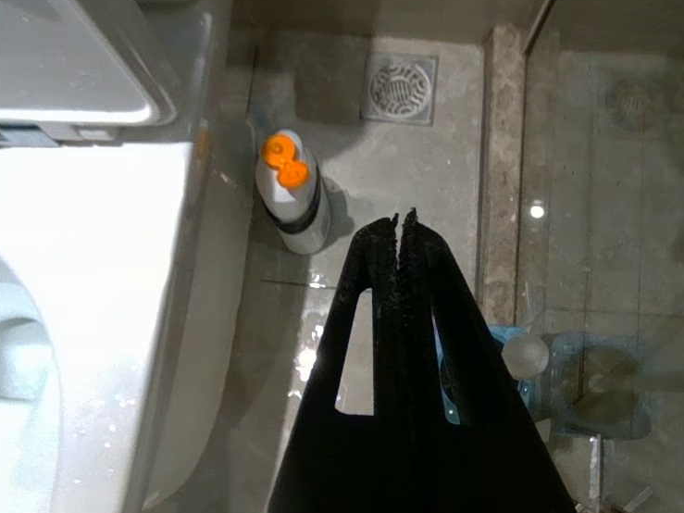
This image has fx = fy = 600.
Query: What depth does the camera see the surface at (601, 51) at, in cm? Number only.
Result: 79.7
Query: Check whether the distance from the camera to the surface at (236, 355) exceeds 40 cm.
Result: yes
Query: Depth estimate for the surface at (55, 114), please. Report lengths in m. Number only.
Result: 0.353
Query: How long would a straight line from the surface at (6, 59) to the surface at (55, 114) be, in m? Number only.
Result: 0.058
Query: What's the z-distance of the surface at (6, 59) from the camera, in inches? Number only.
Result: 11.7
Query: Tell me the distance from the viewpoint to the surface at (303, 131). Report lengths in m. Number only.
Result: 0.825
